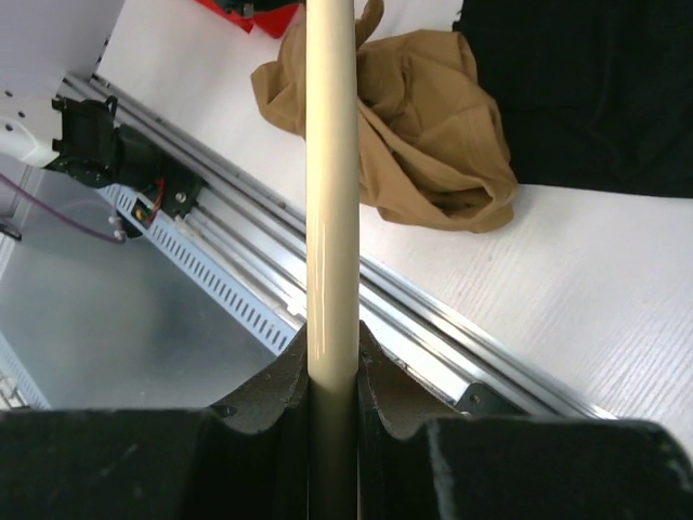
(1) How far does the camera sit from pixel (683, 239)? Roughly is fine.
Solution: 13 in
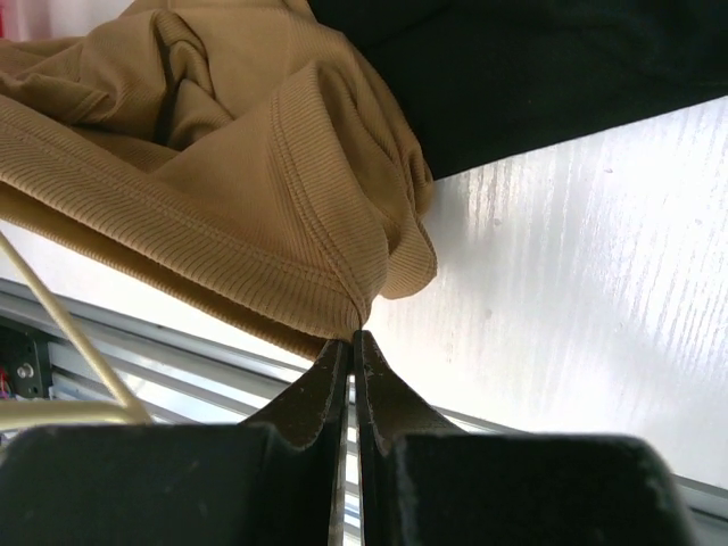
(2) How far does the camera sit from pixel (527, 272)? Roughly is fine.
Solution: 8 in
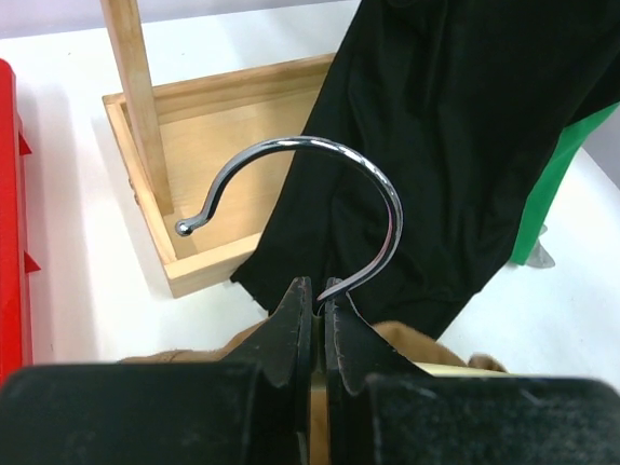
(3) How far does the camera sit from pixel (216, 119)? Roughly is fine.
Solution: 21 in
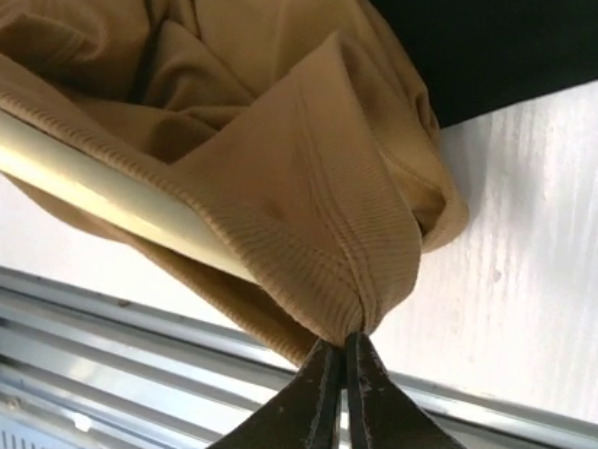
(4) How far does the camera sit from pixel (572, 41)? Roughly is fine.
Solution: 8 in
